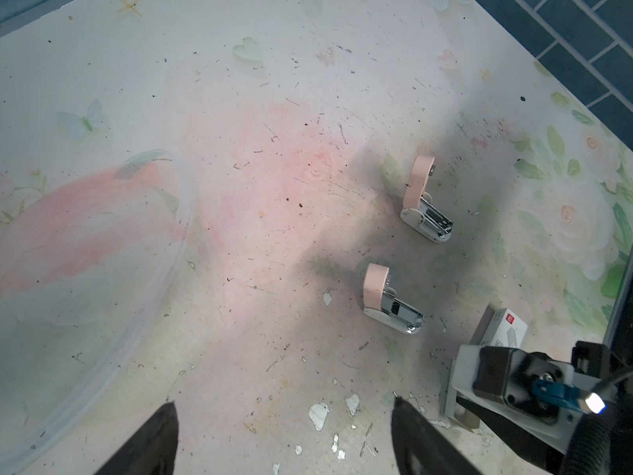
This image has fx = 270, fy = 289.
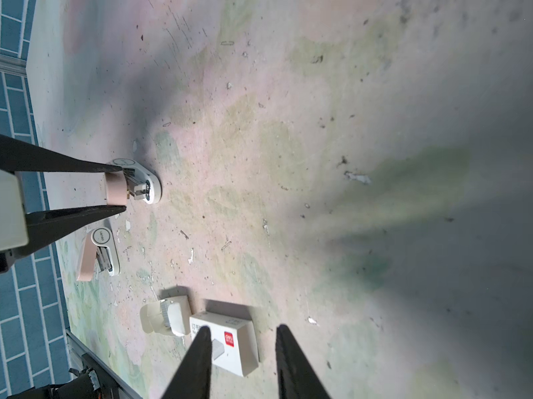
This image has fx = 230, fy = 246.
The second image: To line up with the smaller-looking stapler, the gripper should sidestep left.
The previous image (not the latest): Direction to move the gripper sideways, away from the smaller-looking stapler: left.
